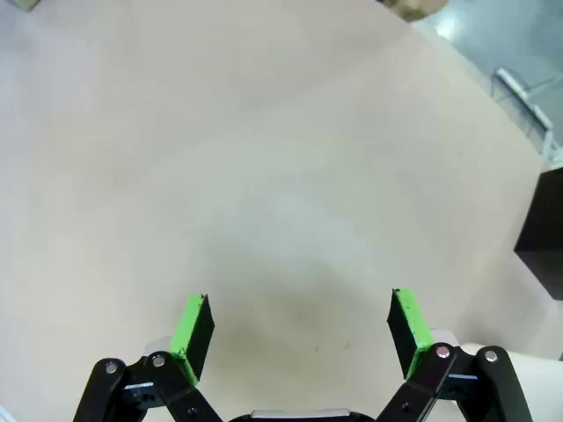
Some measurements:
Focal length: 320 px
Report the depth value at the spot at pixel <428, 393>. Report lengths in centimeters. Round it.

About 7 cm from the camera.

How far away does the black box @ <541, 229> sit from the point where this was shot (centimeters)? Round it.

That's 25 cm.

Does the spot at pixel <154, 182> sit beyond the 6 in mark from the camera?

Yep

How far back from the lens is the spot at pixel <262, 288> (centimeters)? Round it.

Depth: 25 cm.

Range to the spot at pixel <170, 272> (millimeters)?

Close to 238 mm.

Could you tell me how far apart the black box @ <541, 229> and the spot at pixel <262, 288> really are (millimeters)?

~285 mm

